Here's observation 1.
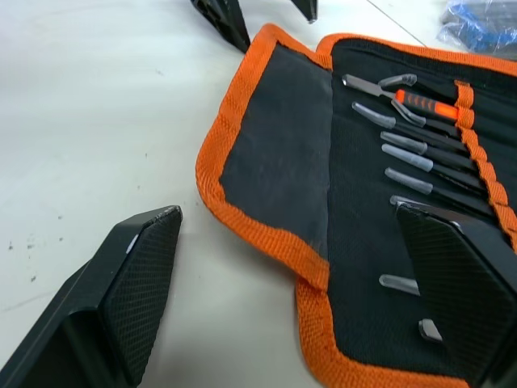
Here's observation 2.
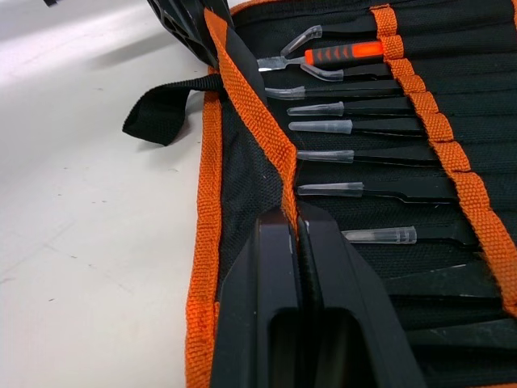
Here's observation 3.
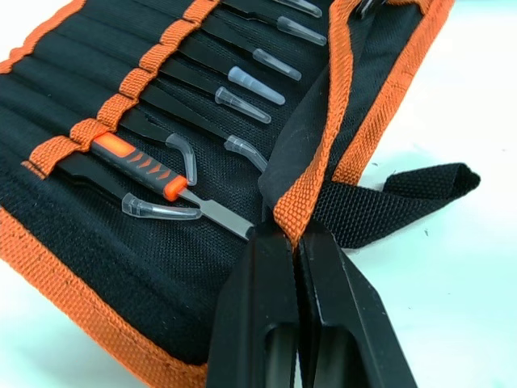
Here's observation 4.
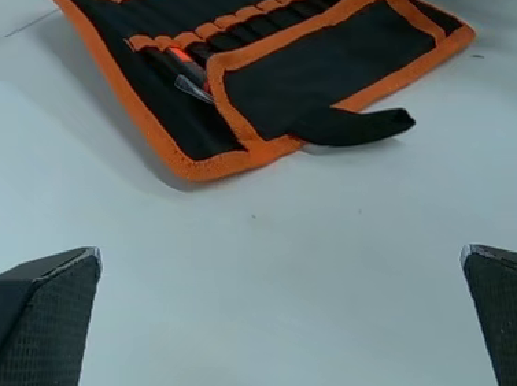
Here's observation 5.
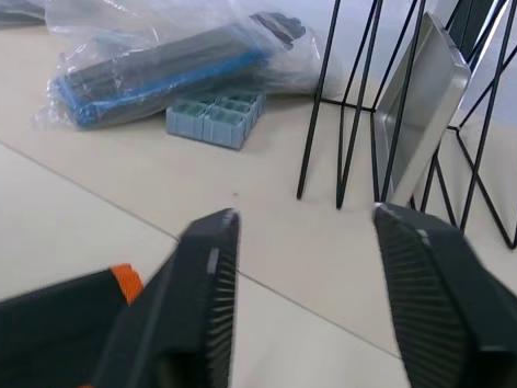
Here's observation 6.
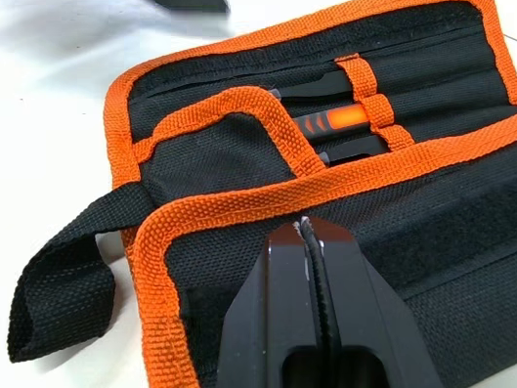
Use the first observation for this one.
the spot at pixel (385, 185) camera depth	0.14 m
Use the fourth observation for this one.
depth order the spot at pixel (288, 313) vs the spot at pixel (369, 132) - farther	The spot at pixel (369, 132)
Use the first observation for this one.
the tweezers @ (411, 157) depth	0.15 m
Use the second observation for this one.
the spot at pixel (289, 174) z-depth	0.11 m
